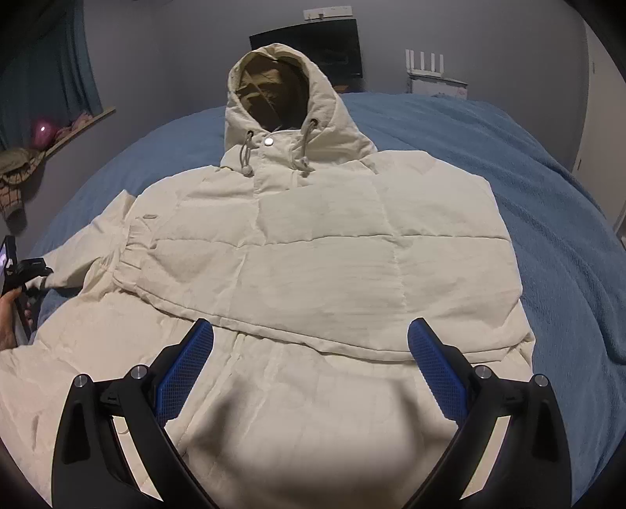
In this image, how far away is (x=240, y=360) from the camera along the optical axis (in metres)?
0.17

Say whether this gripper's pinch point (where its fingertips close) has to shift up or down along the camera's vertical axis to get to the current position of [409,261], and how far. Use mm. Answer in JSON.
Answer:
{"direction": "up", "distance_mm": 32}

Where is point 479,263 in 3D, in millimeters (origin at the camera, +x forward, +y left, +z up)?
(175, -147, -7)

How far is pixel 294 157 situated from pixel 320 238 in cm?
16.0

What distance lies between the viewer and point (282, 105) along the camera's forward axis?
1.375ft

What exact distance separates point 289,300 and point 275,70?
454mm

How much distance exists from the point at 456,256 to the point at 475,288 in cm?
3.5

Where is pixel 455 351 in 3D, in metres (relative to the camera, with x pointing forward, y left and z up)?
(0.077, -0.056, -0.037)

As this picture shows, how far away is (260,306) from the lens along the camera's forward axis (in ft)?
0.66

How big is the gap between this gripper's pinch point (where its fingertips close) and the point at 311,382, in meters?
0.06

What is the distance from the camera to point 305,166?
12.60 inches

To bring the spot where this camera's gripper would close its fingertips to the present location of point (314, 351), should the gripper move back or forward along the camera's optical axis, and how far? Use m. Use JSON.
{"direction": "forward", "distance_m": 0.040}

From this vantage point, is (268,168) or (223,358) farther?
(268,168)

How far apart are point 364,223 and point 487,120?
0.55m

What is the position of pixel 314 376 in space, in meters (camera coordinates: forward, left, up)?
(0.152, -0.002, -0.084)

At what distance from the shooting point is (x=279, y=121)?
1.434 feet

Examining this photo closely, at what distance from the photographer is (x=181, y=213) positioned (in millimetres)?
316

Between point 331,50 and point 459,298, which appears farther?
point 331,50

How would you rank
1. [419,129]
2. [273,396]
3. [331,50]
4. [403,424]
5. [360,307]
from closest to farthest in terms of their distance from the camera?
[403,424] → [273,396] → [360,307] → [419,129] → [331,50]

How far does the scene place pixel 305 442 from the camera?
116mm

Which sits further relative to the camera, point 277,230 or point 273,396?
point 277,230

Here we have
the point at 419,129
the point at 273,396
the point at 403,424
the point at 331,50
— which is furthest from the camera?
the point at 331,50

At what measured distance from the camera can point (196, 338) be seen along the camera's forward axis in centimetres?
9.1

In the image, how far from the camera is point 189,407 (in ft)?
0.44

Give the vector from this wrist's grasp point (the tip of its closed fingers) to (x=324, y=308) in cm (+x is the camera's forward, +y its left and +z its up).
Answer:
(5.9, -0.8, -0.5)

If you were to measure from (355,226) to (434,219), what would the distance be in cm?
8.2

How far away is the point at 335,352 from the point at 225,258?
0.508 feet
